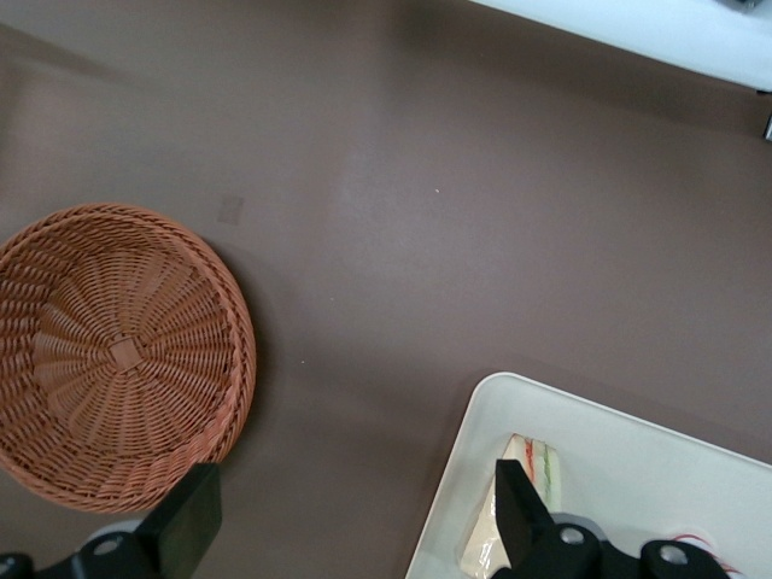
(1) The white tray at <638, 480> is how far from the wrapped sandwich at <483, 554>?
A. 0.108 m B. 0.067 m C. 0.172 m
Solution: C
